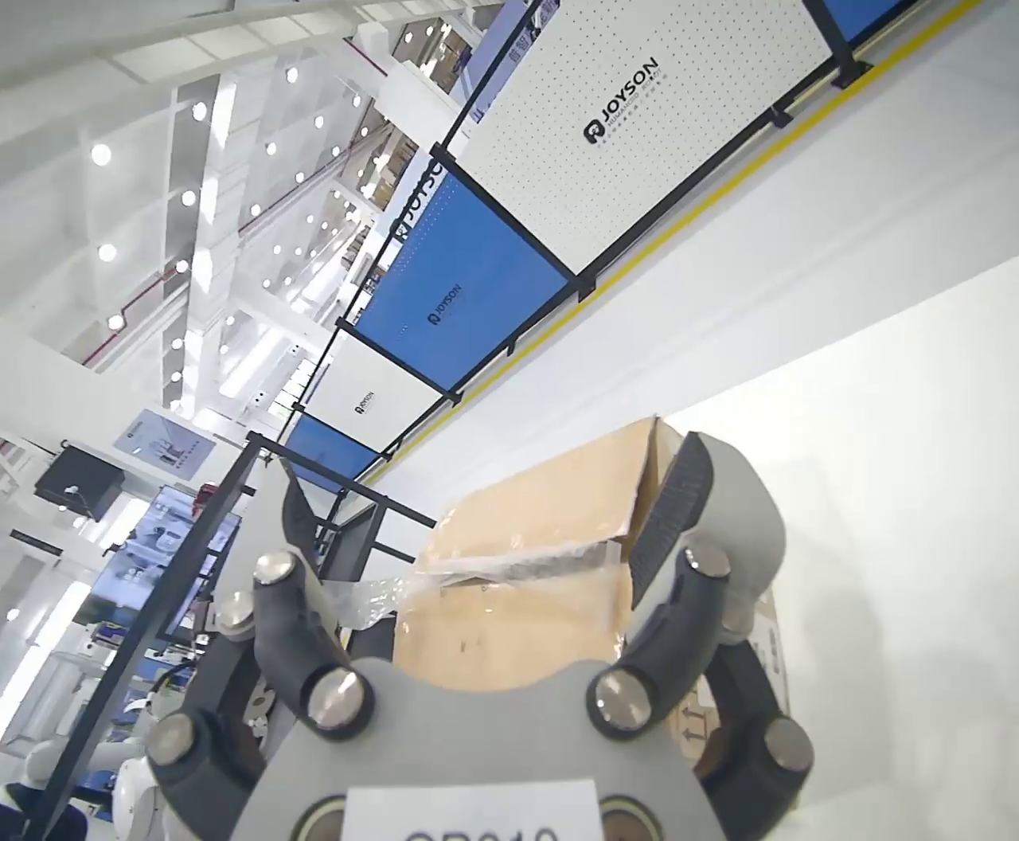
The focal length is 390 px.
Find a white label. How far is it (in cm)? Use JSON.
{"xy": [529, 810], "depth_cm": 4.7}
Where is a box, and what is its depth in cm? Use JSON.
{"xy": [475, 635], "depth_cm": 31.4}
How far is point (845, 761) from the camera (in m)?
0.225
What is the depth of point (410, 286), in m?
2.702
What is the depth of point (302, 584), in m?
0.075
